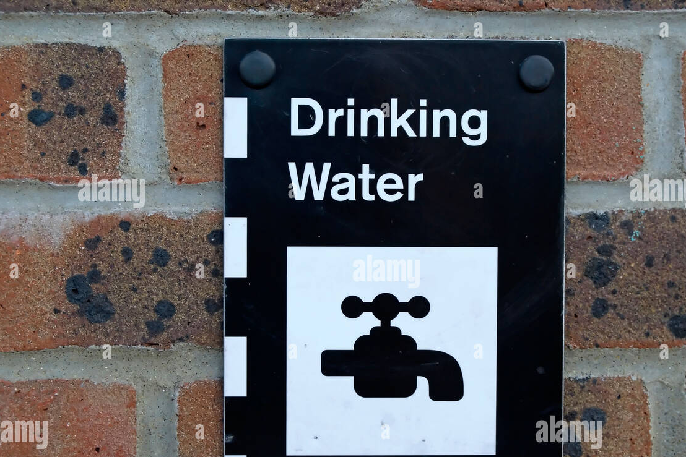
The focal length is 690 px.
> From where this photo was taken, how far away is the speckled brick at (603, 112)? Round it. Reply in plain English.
Somewhere near 33 centimetres.
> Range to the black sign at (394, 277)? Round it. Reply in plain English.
That's 33 centimetres.
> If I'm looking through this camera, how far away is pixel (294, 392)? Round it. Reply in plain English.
About 33 centimetres.
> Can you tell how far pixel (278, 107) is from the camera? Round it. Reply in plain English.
Around 32 centimetres.
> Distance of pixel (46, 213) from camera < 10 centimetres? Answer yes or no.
No
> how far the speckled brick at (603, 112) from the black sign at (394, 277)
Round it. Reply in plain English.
Approximately 13 centimetres.
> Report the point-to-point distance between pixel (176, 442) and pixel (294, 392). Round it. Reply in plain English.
About 6 centimetres, straight-line.
